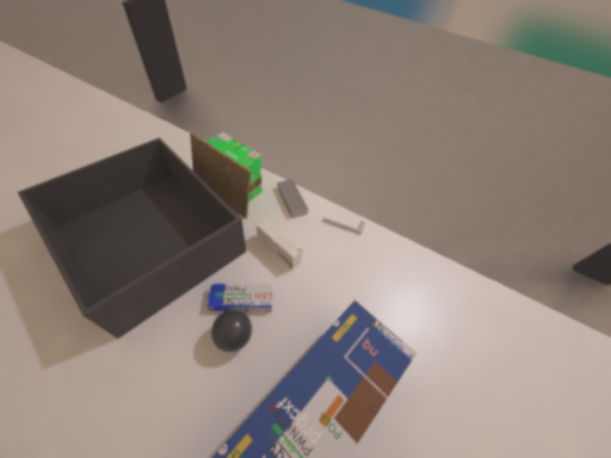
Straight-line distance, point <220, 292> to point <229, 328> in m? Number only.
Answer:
0.056
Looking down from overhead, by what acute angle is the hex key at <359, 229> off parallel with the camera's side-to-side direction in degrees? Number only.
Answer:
21
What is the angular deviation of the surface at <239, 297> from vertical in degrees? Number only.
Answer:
90
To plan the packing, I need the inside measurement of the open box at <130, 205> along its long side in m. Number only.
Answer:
0.172
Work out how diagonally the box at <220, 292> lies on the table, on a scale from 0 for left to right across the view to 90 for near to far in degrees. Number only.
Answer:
1
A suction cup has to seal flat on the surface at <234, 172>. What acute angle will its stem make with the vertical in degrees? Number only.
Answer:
78
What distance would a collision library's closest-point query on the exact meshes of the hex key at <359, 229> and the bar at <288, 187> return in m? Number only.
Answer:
0.023
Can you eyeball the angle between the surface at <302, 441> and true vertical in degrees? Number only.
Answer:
90
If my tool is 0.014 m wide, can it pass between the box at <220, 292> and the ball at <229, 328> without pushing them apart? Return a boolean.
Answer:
False
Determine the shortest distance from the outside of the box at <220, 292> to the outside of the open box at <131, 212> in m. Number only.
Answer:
0.015
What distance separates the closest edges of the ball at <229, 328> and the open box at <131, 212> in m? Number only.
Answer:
0.055
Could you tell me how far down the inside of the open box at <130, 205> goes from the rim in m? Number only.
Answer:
0.062
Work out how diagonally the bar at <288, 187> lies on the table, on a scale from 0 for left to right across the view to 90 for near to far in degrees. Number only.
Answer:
68
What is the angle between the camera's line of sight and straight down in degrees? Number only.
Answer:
37
